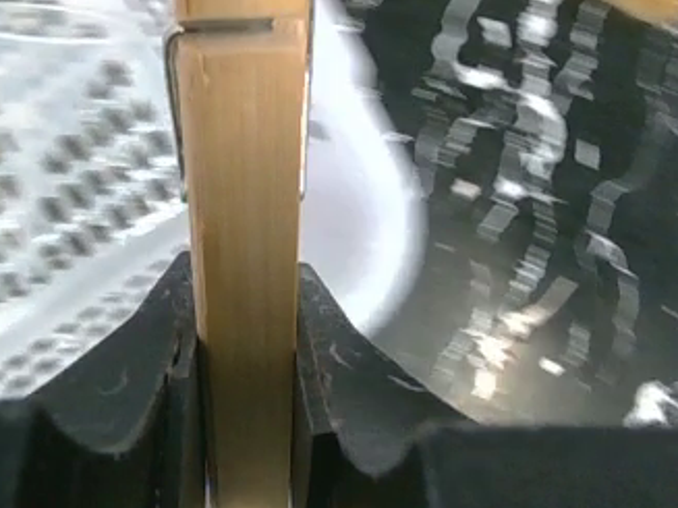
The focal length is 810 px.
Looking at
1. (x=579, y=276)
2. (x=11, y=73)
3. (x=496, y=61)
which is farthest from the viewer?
(x=579, y=276)

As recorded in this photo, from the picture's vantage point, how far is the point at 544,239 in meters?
0.37

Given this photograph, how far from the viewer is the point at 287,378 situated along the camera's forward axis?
0.341 feet

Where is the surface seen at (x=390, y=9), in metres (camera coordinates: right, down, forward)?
(0.021, -0.101, 0.329)

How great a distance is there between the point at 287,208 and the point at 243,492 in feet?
0.15

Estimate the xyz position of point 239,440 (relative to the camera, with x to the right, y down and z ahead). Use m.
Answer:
(-0.013, 0.024, 0.109)

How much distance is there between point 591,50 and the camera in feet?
1.17

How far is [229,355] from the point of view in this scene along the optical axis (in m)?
0.10

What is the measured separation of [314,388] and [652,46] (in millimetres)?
330

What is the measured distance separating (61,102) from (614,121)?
0.24 m

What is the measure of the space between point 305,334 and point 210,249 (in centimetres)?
2.1

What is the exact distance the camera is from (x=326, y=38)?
21.7 centimetres

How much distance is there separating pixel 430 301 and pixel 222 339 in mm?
262

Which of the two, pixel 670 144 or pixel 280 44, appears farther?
pixel 670 144

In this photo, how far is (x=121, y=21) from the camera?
29.1 centimetres

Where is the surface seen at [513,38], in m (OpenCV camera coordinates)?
(0.074, -0.093, 0.346)

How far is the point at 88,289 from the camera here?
11.80 inches

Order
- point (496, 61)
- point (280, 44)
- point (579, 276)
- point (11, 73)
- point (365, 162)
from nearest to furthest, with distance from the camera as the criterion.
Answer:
1. point (280, 44)
2. point (365, 162)
3. point (11, 73)
4. point (496, 61)
5. point (579, 276)

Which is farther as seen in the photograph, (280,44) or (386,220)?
(386,220)

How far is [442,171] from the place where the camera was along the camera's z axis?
1.139 feet

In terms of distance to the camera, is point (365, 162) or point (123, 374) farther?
point (365, 162)

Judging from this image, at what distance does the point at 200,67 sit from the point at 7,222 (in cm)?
24.5

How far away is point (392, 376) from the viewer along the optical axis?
3.64 inches
